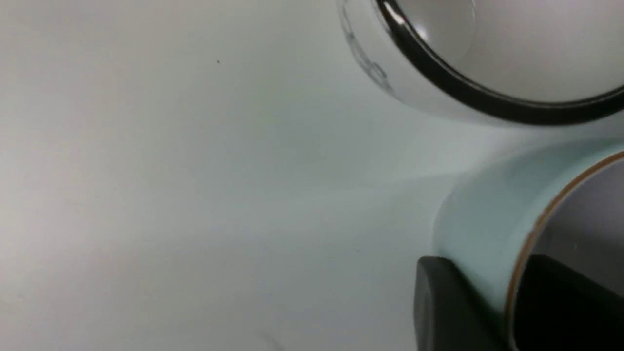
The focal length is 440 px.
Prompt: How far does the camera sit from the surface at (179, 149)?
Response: roughly 0.15 metres

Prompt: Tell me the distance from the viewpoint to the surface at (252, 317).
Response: roughly 0.16 metres

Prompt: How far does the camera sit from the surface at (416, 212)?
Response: roughly 0.17 metres

